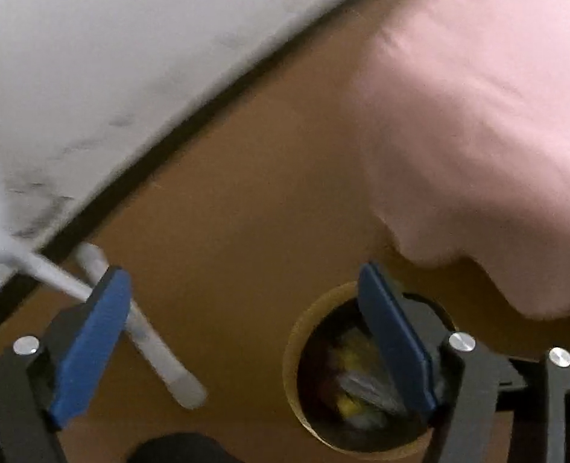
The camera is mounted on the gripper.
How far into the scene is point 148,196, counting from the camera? 36.8 inches.
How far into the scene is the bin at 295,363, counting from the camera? 18.6 inches.
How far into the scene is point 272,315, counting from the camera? 29.2 inches.
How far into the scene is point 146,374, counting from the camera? 28.3 inches.
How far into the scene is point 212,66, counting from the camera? 35.8 inches.
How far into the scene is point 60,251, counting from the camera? 33.6 inches.
